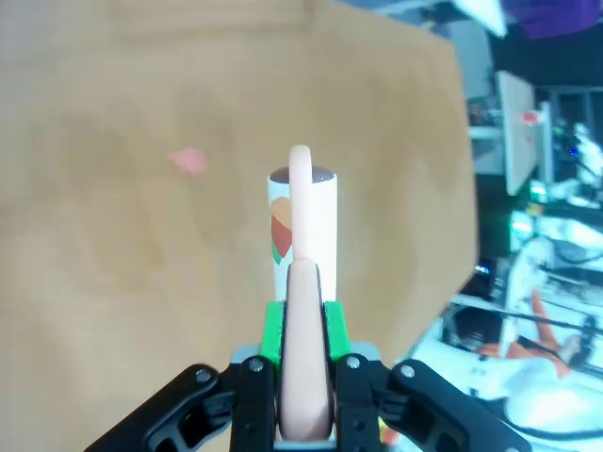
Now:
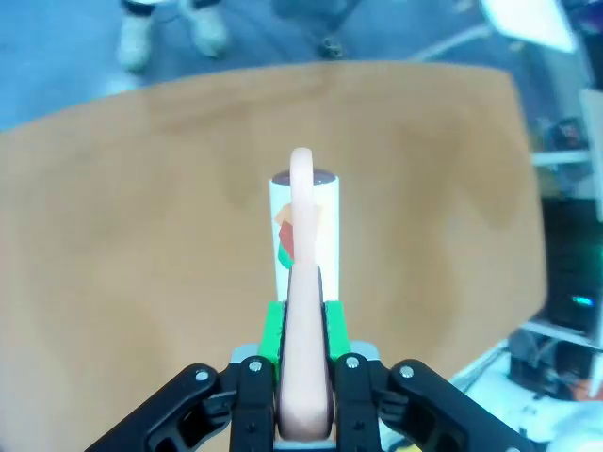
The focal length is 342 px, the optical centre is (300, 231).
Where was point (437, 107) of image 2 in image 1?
[403, 68]
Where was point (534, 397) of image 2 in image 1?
[480, 358]
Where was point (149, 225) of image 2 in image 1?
[97, 177]
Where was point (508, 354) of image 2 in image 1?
[441, 320]
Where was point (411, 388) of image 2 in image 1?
on the gripper
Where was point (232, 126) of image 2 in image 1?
[212, 50]
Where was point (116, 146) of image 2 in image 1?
[57, 59]
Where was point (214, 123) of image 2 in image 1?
[191, 43]
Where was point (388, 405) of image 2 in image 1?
on the gripper
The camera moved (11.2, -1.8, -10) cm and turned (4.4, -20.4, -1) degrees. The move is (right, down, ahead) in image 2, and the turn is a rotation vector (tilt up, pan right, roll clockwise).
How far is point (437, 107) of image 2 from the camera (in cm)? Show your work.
Match in image 1: (403, 68)
Lens distortion: too large to triangulate
Estimated depth ≈ 54.8 cm
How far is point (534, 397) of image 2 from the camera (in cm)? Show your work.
Match in image 1: (480, 358)
Lens distortion: too large to triangulate
Estimated depth ≈ 60.4 cm
